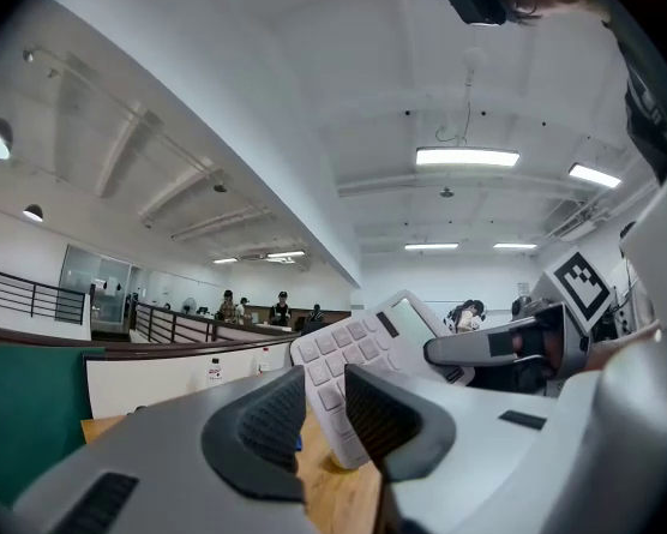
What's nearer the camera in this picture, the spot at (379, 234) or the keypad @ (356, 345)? the keypad @ (356, 345)
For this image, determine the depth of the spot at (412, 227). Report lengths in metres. 4.116 m
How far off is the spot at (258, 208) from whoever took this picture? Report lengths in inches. 137.8 in
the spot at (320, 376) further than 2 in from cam yes
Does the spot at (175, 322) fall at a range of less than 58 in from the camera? no
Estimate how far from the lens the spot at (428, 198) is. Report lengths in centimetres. 313.3 cm
